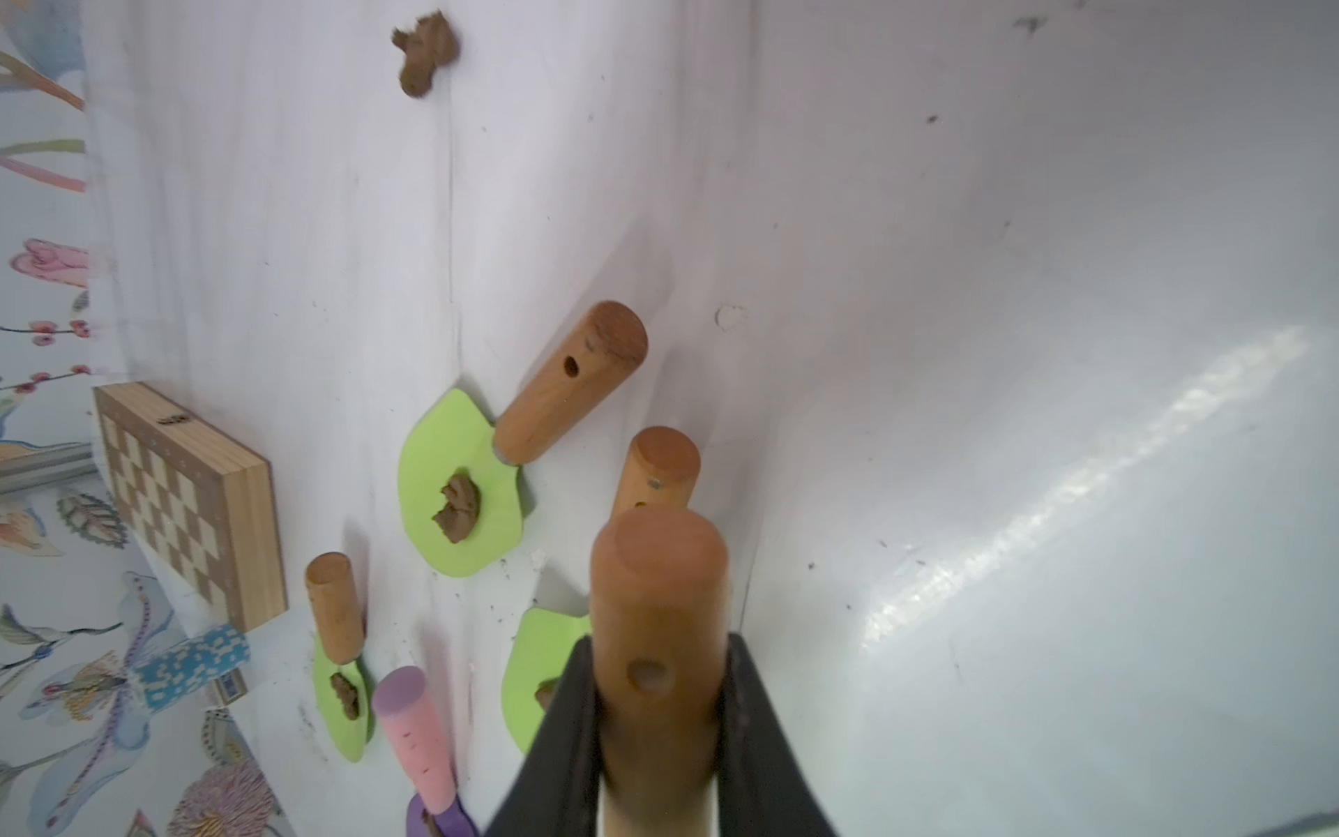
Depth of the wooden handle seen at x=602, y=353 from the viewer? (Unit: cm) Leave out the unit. 13.8
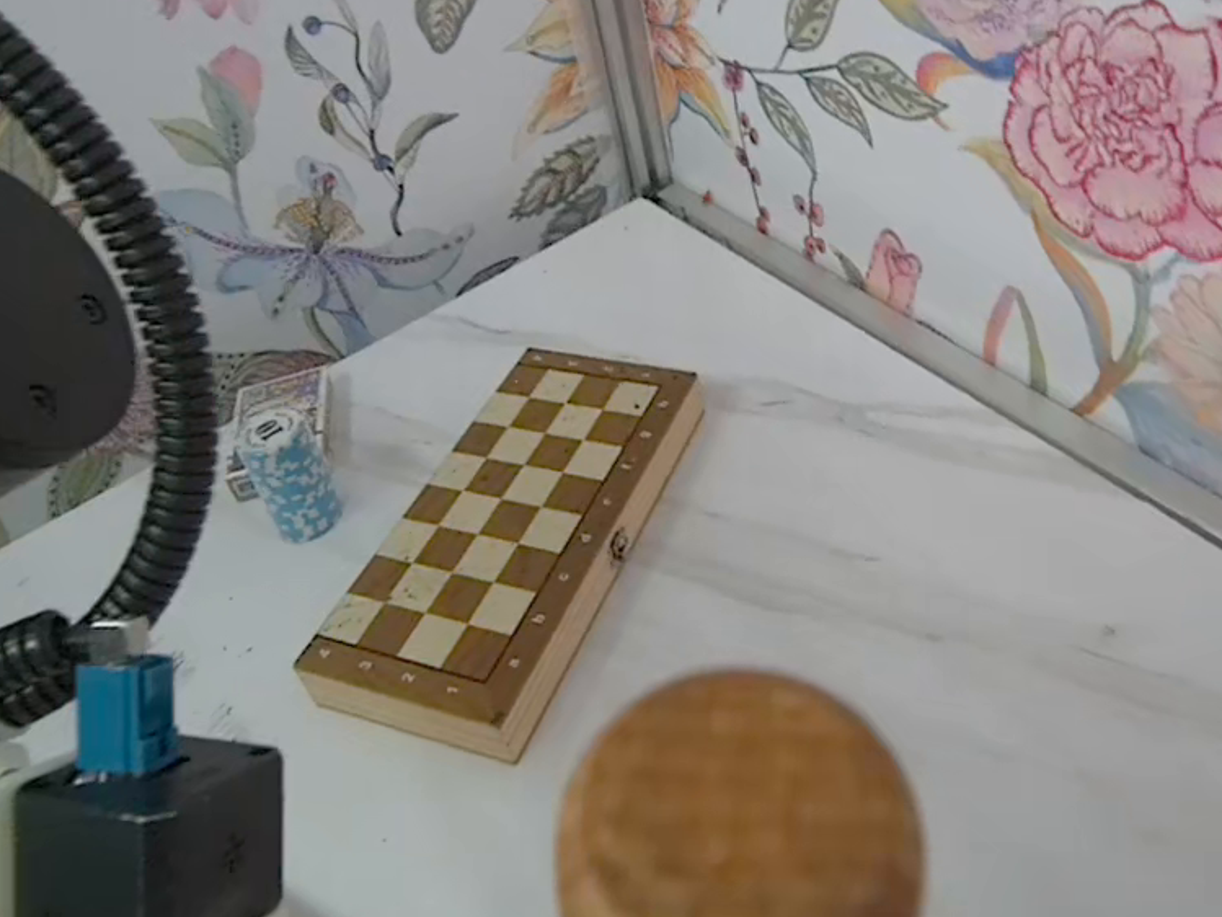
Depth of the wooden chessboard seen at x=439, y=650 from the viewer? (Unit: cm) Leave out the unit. 53.3
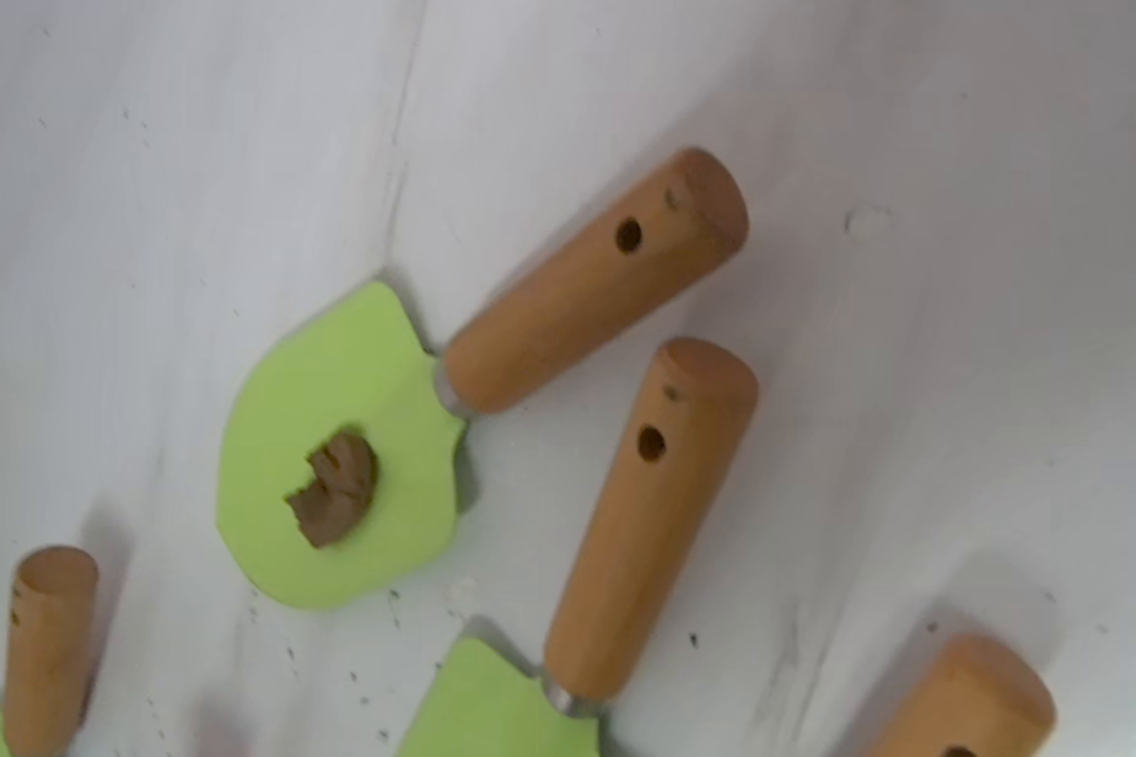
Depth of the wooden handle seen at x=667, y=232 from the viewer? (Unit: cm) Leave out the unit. 15.6
